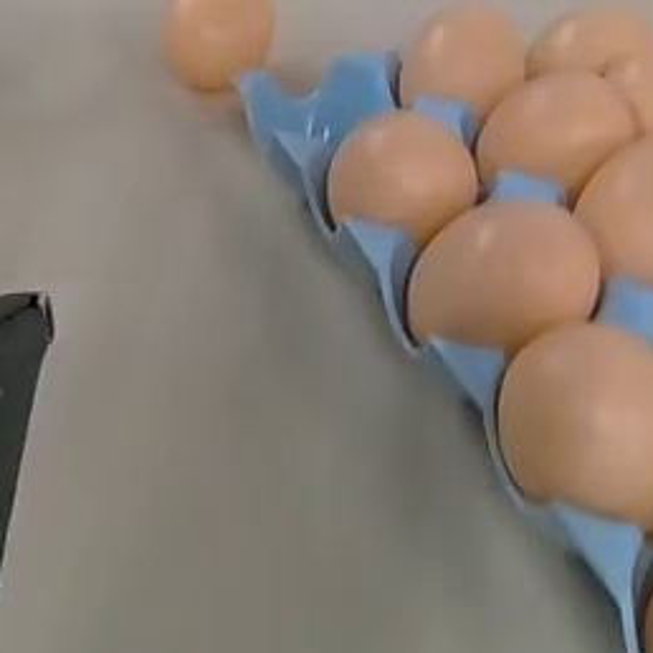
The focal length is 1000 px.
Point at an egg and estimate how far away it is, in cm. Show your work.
Pixel: (216, 29)
Edges: (160, 32), (274, 32)
Apparent span = 274 - 160 = 114 px
True span ≈ 4.1 cm
Distance from the camera = focal length · true span / apparent span = 1000 · 4.1 / 114 = 36.0 cm
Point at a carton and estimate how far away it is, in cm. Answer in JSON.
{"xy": [312, 115], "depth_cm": 31.8}
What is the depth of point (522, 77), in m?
0.33
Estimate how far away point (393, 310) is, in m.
0.26
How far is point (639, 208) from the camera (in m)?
0.26
